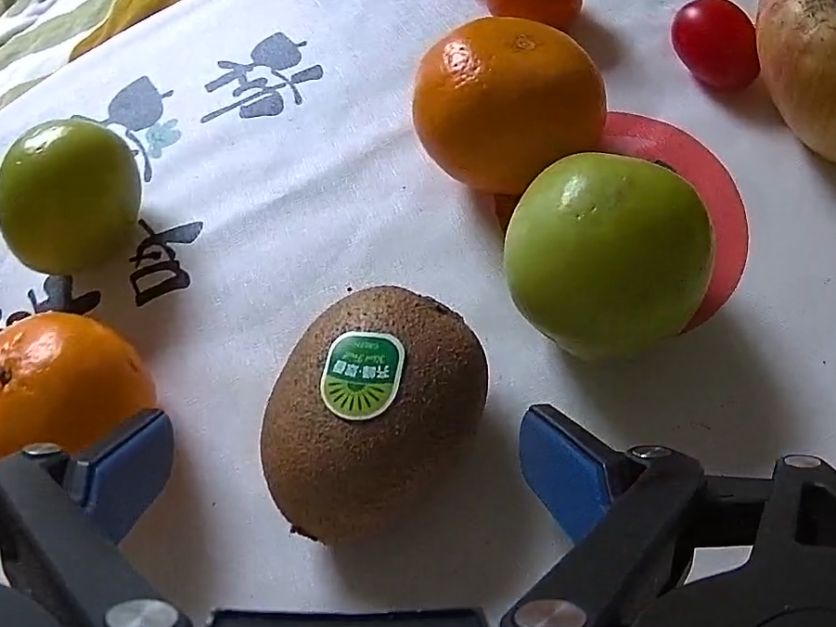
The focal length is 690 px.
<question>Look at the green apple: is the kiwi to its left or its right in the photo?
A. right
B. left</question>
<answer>B</answer>
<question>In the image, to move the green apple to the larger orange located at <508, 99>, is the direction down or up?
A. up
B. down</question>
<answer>A</answer>
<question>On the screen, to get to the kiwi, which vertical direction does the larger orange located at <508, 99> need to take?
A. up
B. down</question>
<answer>B</answer>
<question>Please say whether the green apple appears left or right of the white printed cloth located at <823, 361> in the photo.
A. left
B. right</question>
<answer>A</answer>
